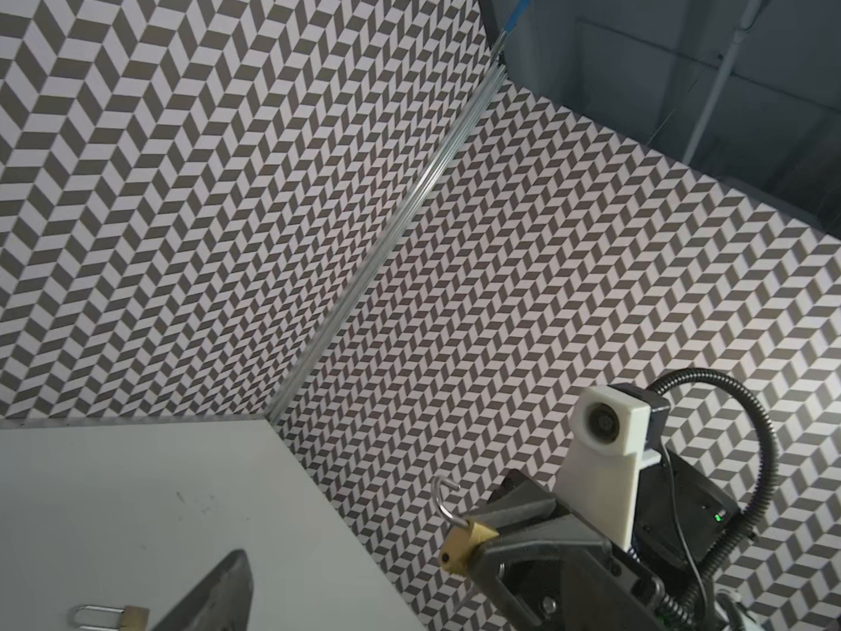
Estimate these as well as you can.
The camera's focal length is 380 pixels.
Measured against the claw, the long-shackled brass padlock at (471, 533) lies right.
Looking down the gripper's axis, the fingertips are behind the long-shackled brass padlock at (471, 533) by 5.8 cm.
